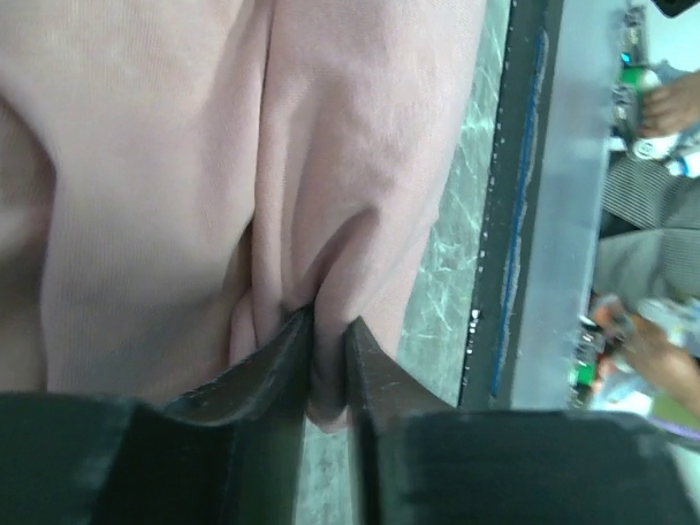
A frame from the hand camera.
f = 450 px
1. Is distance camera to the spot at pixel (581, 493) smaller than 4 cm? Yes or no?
yes
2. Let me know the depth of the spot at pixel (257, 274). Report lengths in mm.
142
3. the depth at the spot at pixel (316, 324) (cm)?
14.0
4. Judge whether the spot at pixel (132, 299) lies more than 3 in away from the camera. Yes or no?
yes
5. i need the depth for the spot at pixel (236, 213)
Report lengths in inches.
5.4
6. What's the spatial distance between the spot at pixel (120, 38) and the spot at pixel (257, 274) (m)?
0.072
